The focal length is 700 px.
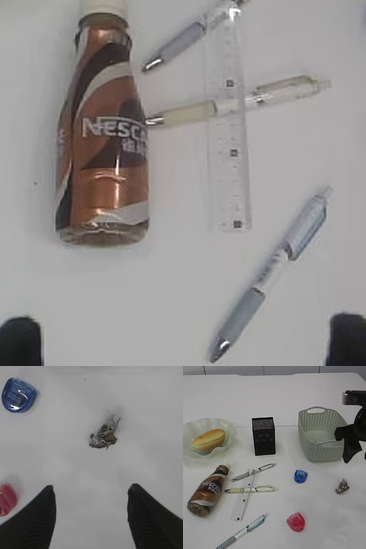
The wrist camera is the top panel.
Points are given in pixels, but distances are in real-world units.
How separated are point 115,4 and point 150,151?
0.10m

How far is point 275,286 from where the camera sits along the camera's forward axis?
472mm

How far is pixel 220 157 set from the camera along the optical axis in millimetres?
485

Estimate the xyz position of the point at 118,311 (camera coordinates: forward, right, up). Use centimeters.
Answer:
(44.4, -4.1, -8.1)

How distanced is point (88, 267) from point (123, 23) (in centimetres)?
16.0

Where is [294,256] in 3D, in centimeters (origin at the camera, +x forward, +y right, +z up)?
(47.4, 7.5, -5.0)

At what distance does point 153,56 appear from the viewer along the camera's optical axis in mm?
496

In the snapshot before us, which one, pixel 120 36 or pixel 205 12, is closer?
pixel 120 36

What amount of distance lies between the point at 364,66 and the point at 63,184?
25.5cm

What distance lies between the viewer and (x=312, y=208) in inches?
19.18

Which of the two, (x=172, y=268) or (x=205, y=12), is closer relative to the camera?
(x=172, y=268)

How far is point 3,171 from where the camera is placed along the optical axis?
45.1 centimetres

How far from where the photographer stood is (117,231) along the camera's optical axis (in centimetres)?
40.5

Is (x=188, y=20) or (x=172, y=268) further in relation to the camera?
(x=188, y=20)

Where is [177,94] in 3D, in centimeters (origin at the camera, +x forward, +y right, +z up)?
(49.3, -0.4, 6.2)

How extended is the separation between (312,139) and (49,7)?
0.21 meters

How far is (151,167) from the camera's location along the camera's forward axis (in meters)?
0.47

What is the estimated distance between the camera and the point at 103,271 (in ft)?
1.47

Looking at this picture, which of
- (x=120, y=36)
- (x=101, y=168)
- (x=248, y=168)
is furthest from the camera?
(x=248, y=168)

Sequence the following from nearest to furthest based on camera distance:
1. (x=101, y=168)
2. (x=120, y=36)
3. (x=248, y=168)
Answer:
(x=101, y=168) → (x=120, y=36) → (x=248, y=168)

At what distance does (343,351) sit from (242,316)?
351 mm

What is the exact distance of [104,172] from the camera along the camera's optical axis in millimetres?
407

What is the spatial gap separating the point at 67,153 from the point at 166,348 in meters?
0.14
